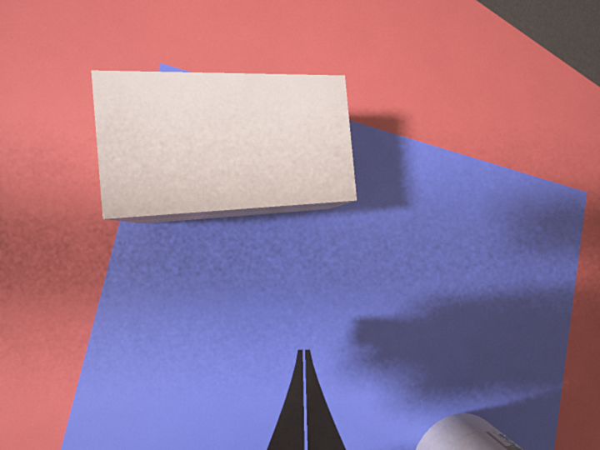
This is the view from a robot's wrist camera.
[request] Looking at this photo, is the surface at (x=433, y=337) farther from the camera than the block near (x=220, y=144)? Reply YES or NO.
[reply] YES
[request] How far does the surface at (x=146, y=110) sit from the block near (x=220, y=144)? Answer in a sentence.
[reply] That's roughly 27 millimeters.
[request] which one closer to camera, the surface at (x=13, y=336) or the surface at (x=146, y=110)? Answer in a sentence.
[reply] The surface at (x=146, y=110) is the nearer one.
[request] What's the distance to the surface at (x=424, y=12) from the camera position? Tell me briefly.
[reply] 163 millimeters, roughly.
